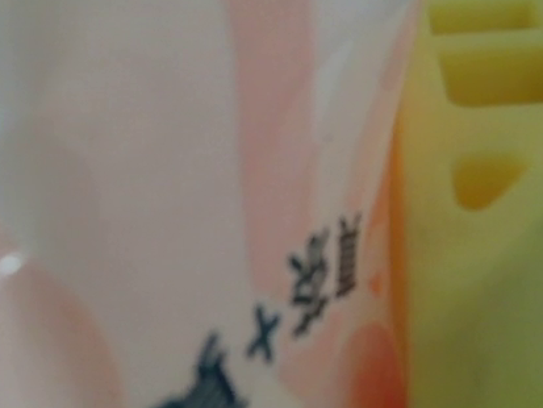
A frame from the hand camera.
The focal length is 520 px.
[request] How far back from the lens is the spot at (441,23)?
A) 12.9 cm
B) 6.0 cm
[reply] B
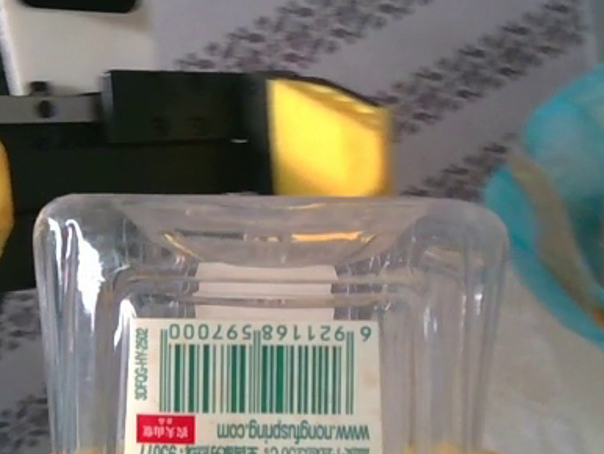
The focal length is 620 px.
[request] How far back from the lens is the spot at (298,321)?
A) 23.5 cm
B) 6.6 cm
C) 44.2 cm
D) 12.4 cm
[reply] B
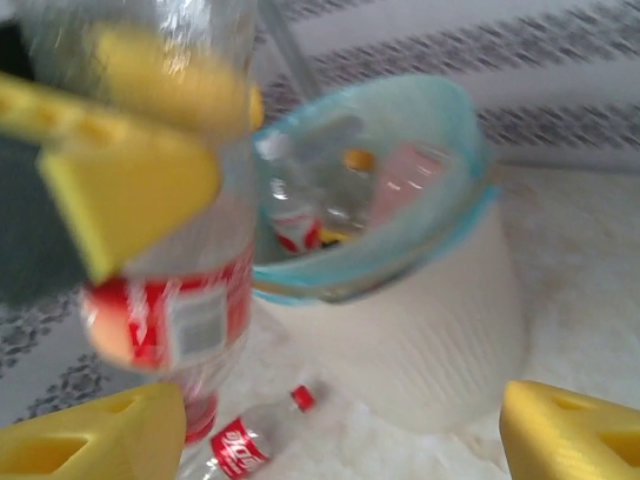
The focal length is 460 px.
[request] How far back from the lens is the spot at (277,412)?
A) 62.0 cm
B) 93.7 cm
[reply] A
